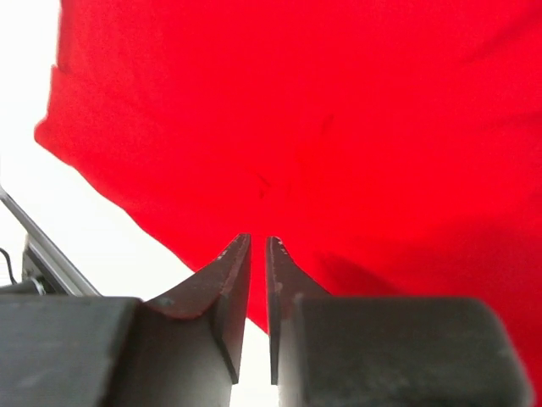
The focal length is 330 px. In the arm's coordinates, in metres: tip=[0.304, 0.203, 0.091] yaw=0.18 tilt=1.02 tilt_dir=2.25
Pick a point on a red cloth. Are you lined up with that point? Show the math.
Red cloth: pixel (366, 131)
Spot straight below the gripper: (334, 231)
Gap right in the picture ≈ 0.021 m
Gap up in the picture ≈ 0.059 m
Picture right, in the arm's axes = (cos(yaw), sin(yaw)) = (cos(0.18), sin(0.18)) = (0.984, 0.179)
Picture up, in the arm's axes = (-sin(yaw), cos(yaw)) = (-0.179, 0.984)
Move = gap right * picture right + gap up * picture up = 0.021 * (0.984, 0.179) + 0.059 * (-0.179, 0.984) = (0.010, 0.062) m
Goal = tip + move = (0.304, 0.203) + (0.010, 0.062) = (0.314, 0.265) m
Distance to move = sqrt(0.010^2 + 0.062^2) = 0.063 m
Lined up (within 0.02 m)? 0.063 >= 0.02, so no
